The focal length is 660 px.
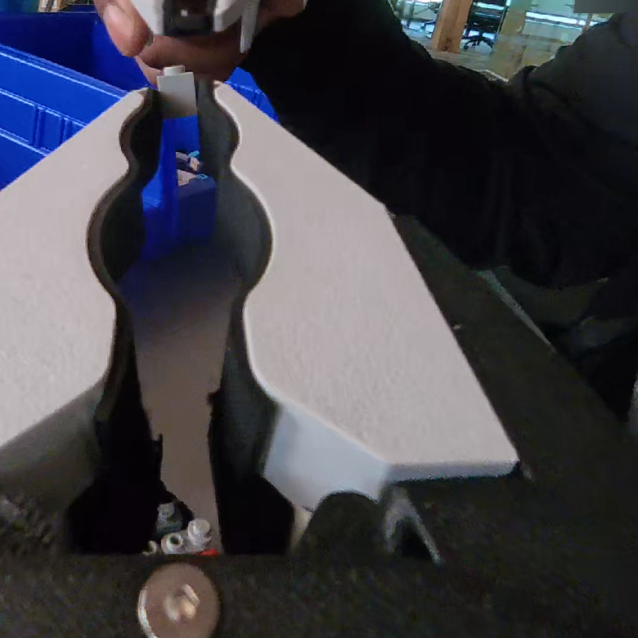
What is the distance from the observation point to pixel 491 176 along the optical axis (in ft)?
1.34

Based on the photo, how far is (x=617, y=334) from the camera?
1.478 feet

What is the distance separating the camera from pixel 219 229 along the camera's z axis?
0.11 meters

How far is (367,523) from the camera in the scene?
67 mm

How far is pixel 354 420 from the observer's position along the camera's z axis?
7.4 centimetres

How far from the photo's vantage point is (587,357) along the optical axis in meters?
0.46

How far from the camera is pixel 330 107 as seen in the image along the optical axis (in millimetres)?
348

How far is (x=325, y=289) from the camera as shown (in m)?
0.09

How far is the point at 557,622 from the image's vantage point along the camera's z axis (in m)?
0.07
